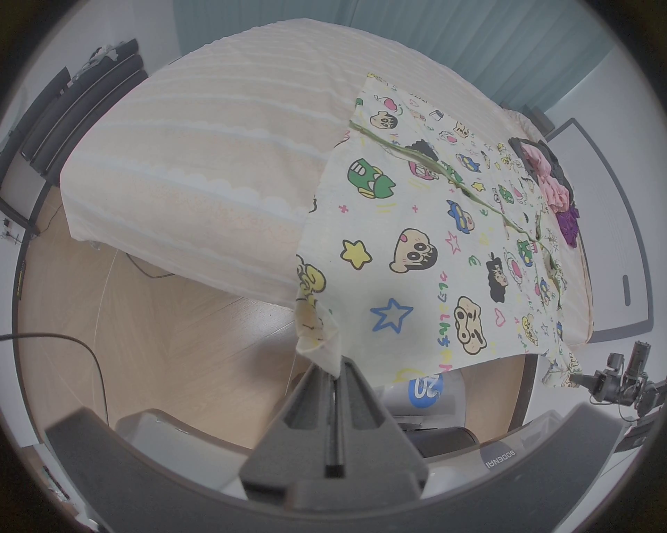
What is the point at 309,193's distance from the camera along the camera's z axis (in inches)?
6.14

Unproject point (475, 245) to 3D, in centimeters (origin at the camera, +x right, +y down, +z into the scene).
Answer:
(16.7, -2.4, 17.5)

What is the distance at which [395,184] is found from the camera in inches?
6.57

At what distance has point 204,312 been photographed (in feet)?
1.584

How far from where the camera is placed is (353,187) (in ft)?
0.506

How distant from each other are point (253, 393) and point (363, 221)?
22.96 inches

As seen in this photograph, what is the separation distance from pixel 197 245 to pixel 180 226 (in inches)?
1.04

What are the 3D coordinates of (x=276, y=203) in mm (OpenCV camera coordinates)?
(-50, -55, 151)

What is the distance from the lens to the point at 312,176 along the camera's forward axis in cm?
16.1

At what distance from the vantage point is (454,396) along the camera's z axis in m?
0.307

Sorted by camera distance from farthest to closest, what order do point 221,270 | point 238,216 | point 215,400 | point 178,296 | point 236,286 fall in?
point 178,296 > point 215,400 > point 236,286 > point 221,270 > point 238,216

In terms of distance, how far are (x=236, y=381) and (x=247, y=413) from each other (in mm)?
110

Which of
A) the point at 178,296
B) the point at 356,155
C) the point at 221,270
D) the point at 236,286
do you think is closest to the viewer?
the point at 356,155

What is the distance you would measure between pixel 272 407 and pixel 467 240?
0.636 m

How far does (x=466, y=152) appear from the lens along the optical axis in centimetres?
25.3

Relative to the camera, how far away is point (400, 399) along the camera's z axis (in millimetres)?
284

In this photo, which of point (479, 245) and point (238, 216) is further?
point (479, 245)

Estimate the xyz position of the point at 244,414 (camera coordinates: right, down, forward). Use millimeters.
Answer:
(-270, 455, 419)

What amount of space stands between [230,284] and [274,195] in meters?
0.147

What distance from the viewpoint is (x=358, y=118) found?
0.196m

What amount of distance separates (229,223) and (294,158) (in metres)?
0.091

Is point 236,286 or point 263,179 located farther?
point 236,286

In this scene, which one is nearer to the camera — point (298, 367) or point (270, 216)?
point (270, 216)
